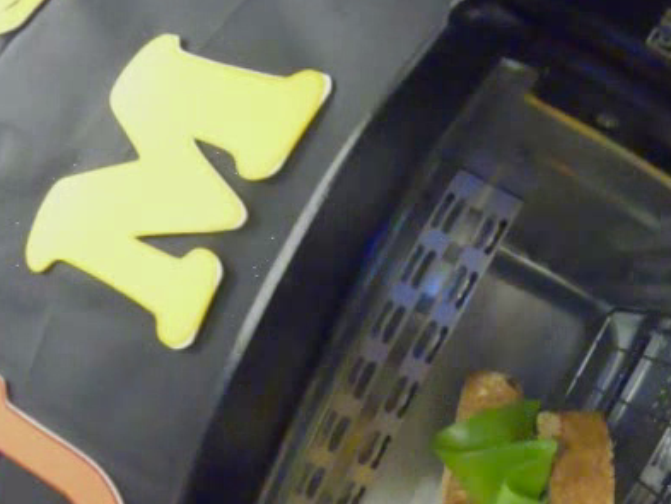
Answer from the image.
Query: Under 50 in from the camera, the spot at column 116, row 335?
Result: yes
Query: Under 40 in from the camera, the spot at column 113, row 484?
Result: yes
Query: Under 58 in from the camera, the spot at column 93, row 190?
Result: yes
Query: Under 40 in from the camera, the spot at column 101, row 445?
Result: yes
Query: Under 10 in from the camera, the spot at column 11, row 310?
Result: no
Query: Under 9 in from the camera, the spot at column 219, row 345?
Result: no
